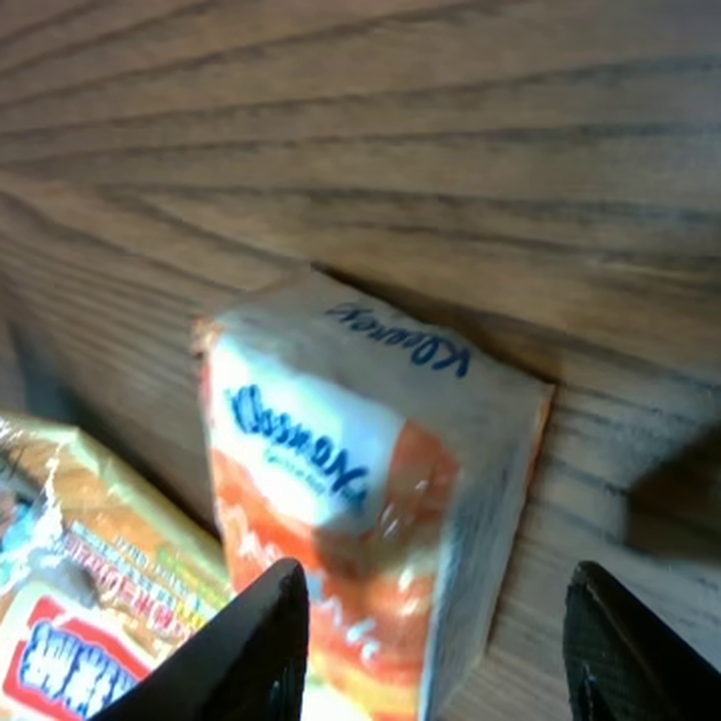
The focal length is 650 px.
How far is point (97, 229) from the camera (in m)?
0.16
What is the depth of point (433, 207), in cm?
9.5
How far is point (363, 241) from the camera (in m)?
0.11
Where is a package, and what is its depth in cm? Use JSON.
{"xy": [373, 423], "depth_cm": 8.9}
